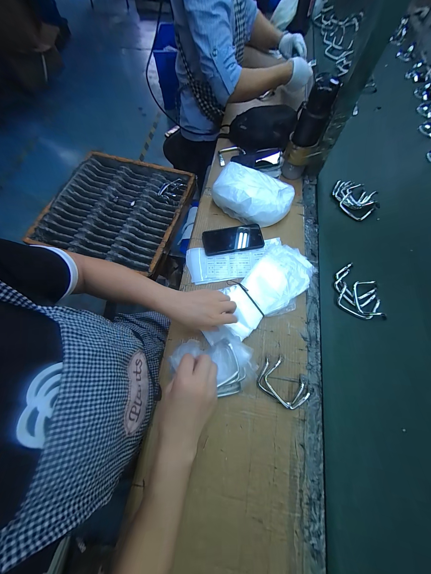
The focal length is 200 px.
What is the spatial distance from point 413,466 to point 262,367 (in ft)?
1.198

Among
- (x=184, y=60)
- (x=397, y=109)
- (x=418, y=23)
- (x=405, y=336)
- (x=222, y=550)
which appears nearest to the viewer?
(x=222, y=550)

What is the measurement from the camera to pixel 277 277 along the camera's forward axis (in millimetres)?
481

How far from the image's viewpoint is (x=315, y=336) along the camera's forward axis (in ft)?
1.535

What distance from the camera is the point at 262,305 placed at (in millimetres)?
463

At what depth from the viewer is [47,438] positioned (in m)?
0.185

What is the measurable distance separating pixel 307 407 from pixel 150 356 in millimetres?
349

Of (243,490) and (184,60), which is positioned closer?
(243,490)

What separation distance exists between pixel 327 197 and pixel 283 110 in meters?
0.323

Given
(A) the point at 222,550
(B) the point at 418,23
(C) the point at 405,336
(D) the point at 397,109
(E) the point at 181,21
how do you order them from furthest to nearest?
1. (B) the point at 418,23
2. (D) the point at 397,109
3. (E) the point at 181,21
4. (C) the point at 405,336
5. (A) the point at 222,550

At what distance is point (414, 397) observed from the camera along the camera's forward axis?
457 mm

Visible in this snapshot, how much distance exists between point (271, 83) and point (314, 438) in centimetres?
103.6

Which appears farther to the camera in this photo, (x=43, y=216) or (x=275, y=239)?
(x=43, y=216)

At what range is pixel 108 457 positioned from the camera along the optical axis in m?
0.231

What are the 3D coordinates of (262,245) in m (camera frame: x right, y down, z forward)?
(0.129, -0.116, 0.545)

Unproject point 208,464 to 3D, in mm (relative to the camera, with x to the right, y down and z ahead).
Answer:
(-14, 335, 373)

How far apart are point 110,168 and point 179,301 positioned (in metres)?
0.931

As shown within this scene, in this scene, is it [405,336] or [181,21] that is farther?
[181,21]

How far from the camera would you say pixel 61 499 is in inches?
7.12

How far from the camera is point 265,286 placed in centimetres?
47.4

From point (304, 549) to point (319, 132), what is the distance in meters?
0.887

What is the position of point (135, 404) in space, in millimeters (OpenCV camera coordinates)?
(-124, 181, 304)

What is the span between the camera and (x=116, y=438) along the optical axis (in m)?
0.247
